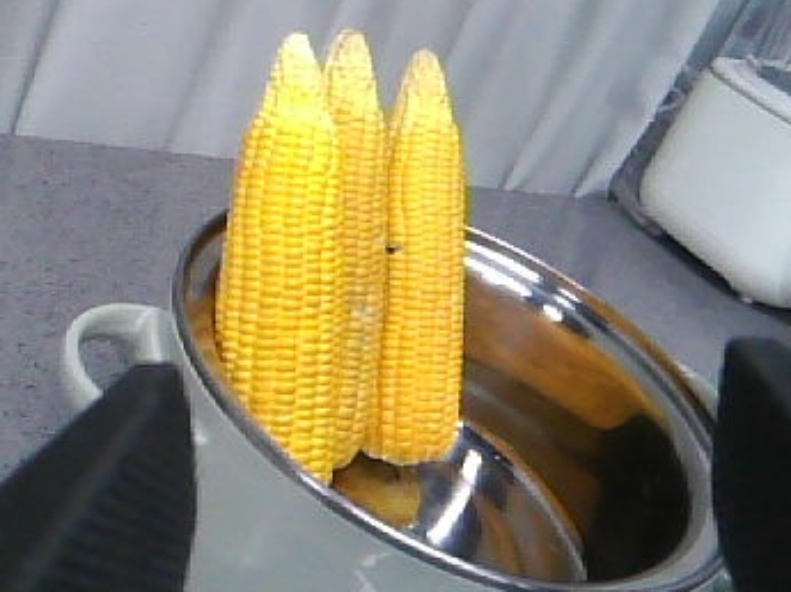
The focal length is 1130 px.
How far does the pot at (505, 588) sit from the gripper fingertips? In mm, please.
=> Approximately 247 mm
